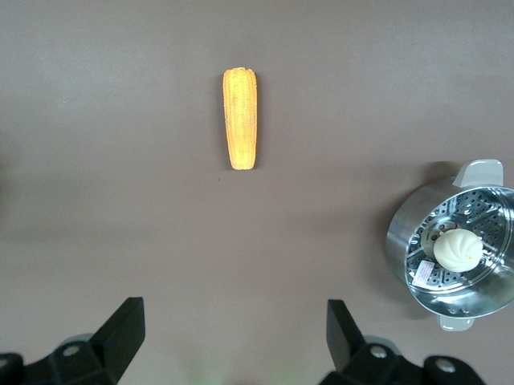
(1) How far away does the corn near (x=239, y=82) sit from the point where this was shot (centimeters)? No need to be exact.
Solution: 45 centimeters
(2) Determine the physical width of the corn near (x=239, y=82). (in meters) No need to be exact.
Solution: 0.05 meters
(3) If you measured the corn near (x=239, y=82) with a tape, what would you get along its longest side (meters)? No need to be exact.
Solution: 0.15 meters
